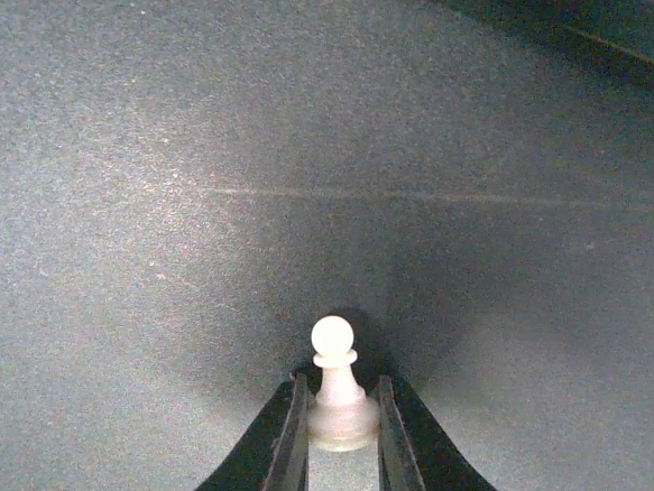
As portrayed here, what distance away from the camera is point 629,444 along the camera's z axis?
0.093m

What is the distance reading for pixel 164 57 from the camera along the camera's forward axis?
7.4cm

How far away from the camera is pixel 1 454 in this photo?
0.350 feet

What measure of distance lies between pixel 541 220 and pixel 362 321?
38mm

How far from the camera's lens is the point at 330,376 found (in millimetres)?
88

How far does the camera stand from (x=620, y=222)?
7.8 centimetres

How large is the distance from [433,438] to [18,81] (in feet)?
0.300

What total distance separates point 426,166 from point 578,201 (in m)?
0.028

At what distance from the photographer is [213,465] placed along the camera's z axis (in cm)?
10.3

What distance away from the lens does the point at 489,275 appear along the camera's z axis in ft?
0.272

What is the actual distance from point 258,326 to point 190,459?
0.041 meters

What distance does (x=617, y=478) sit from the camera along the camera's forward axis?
9.6 centimetres

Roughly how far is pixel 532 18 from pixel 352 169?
37 mm

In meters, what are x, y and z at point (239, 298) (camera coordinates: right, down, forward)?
(-0.018, 0.011, 0.088)

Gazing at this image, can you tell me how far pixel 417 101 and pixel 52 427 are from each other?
109 millimetres

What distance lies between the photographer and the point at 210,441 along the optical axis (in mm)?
101

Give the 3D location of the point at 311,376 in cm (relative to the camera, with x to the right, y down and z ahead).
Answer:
(-0.3, 2.8, 9.3)

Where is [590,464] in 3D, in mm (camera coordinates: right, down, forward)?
(59, 49, 95)
